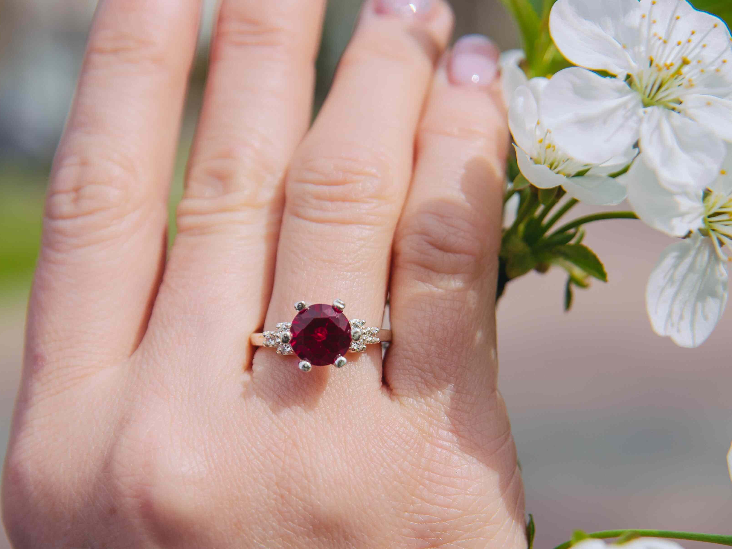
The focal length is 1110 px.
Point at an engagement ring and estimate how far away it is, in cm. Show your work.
Location: (320, 335)
Endpoints: (251, 338), (389, 333)
Apparent size = sqrt((389 - 251)**2 + (338 - 333)**2) = 138 px
Physical size ~ 2.1 cm
Distance = focal length * physical size / apparent size = 1110 * 2.1 / 138 = 16.9 cm
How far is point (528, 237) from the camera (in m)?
0.175
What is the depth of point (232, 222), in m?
0.189
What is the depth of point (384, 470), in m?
0.166
